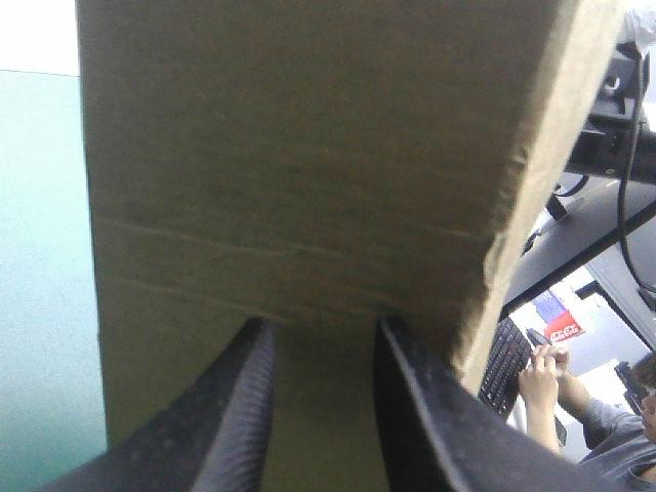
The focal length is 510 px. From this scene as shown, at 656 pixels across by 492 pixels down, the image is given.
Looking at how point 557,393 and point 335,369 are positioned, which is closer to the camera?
point 335,369

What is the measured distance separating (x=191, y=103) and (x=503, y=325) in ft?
4.149

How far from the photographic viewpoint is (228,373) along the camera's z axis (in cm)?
8.9

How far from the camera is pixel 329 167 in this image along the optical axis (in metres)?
0.113

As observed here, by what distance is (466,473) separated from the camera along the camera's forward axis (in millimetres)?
62

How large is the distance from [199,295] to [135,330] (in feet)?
0.084

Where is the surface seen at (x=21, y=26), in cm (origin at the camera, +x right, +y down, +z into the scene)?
(-34.6, -22.2, 58.5)

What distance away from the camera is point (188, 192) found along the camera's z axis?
125 mm

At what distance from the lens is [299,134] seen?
0.113 meters

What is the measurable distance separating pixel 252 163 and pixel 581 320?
1488 mm

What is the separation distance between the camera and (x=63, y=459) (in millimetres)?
368

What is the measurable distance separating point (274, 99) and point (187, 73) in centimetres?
2.1

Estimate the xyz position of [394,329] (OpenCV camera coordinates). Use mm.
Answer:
(15, 23, 107)

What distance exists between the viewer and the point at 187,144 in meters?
0.121

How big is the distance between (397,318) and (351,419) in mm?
36

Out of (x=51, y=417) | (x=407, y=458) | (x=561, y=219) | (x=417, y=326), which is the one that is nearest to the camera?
(x=407, y=458)

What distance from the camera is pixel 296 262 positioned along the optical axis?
0.403 feet

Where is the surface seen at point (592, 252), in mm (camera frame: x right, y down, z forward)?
(413, 49, 787)

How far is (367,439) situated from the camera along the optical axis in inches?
5.27

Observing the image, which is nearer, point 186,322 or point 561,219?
point 186,322

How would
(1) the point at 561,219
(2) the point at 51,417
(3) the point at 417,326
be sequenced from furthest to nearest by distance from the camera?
(1) the point at 561,219 → (2) the point at 51,417 → (3) the point at 417,326

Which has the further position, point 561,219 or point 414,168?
point 561,219

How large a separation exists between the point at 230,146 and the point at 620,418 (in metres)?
1.315
